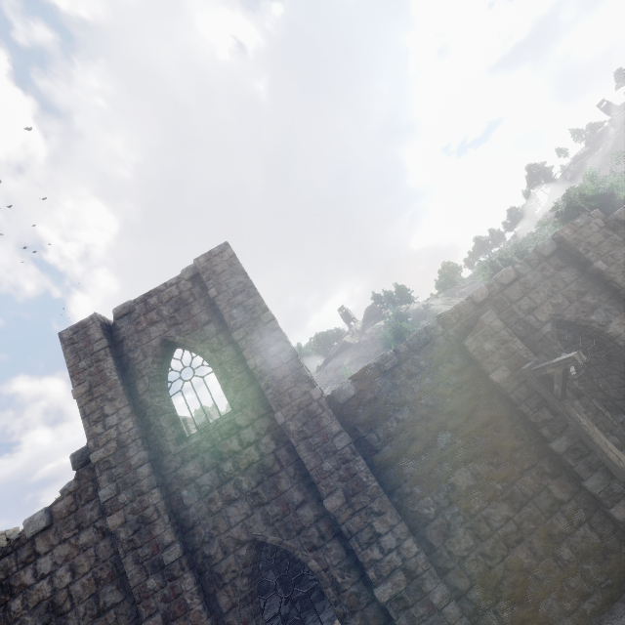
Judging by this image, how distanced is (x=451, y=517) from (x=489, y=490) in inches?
44.5

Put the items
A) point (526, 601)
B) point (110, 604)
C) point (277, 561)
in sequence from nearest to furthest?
1. point (526, 601)
2. point (110, 604)
3. point (277, 561)

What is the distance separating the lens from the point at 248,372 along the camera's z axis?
9.07 meters

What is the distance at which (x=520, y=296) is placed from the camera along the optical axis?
9.24 meters

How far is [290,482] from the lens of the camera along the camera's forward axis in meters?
7.93

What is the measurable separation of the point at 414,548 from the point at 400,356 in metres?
4.44

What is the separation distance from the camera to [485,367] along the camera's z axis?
27.2 ft

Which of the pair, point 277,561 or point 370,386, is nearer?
point 370,386

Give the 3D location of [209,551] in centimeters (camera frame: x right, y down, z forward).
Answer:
(-247, 572, 749)

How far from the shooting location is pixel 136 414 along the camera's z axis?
28.7ft

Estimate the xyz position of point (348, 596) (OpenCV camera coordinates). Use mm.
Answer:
(800, 6369, 7016)

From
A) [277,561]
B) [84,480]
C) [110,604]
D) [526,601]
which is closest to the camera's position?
[526,601]

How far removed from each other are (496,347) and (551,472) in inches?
125

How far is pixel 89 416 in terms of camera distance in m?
8.64

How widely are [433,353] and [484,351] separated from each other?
4.30 feet

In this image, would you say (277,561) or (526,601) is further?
(277,561)

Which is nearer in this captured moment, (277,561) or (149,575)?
(149,575)

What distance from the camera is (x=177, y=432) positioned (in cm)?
880

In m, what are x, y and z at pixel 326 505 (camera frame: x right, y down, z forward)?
(0.33, 4.56, 7.39)

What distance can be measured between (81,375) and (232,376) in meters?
4.44

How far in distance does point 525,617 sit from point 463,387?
4863 millimetres

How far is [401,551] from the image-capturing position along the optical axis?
23.0 feet

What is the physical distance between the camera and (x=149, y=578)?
7.13m
